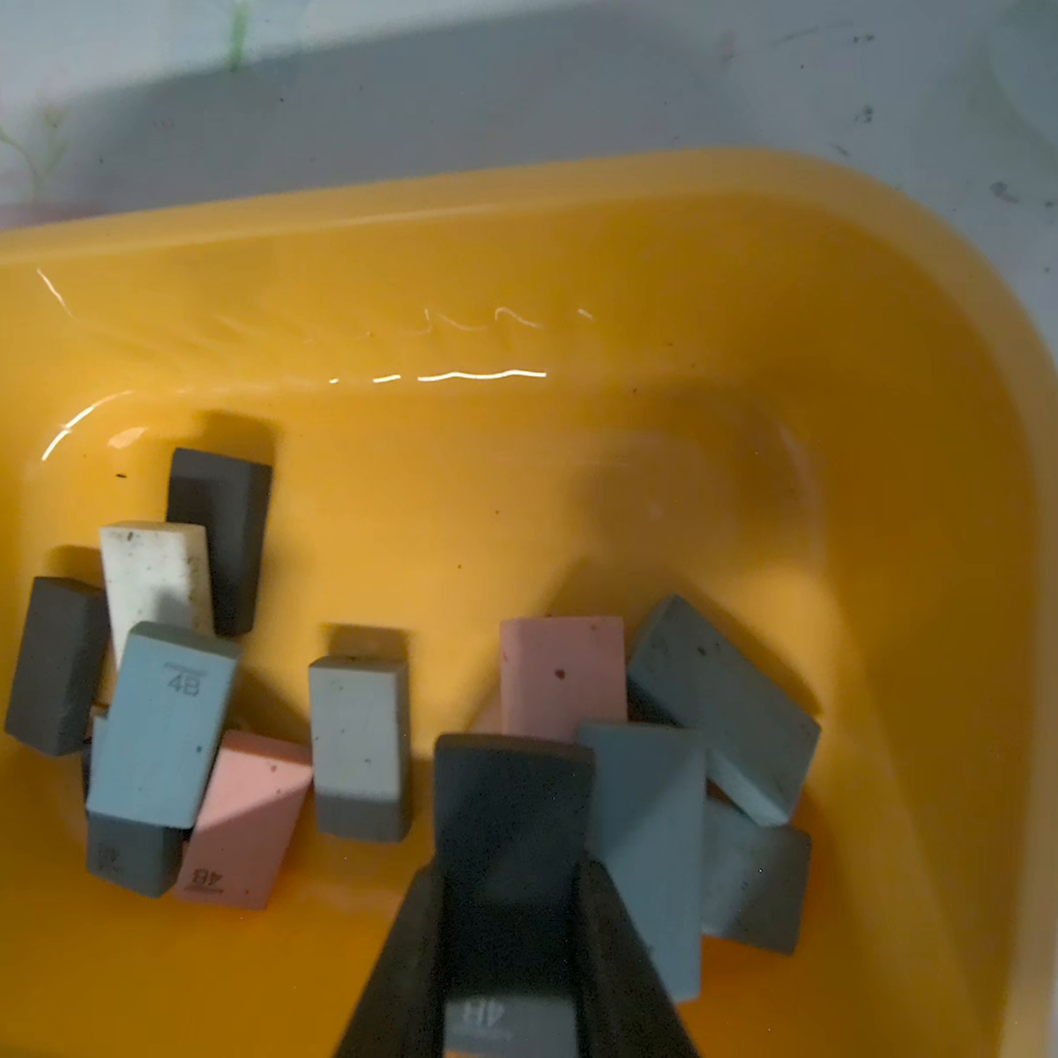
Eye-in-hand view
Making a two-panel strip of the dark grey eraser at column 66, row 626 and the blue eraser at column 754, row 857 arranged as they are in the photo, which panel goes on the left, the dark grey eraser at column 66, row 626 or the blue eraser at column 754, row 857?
The dark grey eraser

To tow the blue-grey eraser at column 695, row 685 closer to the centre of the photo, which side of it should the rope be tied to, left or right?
Left

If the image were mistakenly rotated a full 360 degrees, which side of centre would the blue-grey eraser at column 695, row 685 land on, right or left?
Right

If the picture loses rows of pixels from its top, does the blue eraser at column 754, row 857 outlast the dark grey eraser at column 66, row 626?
Yes

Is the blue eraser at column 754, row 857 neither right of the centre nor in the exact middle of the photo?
No

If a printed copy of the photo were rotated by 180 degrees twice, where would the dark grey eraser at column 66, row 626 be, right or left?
Left

